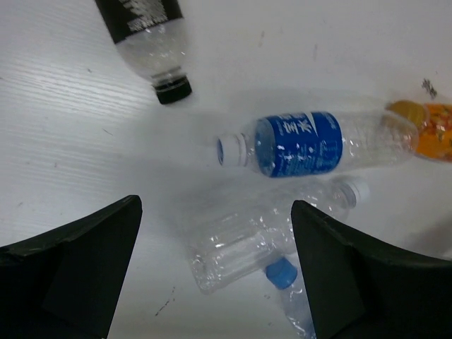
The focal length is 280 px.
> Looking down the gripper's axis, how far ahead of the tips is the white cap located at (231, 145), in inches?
approx. 3.8in
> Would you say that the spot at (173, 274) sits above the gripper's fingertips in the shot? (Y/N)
N
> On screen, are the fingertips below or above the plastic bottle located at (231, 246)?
above
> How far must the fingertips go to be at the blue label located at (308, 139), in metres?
approx. 0.139m
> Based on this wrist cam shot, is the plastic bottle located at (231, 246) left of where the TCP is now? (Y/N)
N
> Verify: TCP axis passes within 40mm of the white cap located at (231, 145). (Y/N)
N
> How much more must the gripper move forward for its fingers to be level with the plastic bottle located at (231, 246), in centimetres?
approx. 5.4cm
